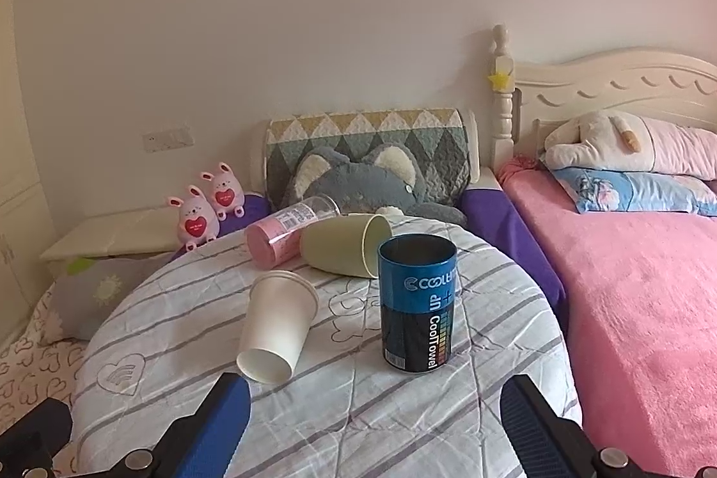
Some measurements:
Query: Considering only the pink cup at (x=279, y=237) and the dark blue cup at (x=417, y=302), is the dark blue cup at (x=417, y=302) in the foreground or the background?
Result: the foreground
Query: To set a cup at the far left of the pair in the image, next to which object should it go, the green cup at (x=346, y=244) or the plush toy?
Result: the green cup
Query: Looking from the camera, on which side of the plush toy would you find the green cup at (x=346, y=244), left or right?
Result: left
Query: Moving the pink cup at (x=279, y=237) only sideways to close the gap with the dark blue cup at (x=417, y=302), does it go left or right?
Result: right
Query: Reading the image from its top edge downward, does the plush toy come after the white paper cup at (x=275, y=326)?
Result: no
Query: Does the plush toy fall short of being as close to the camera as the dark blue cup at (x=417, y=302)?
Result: yes
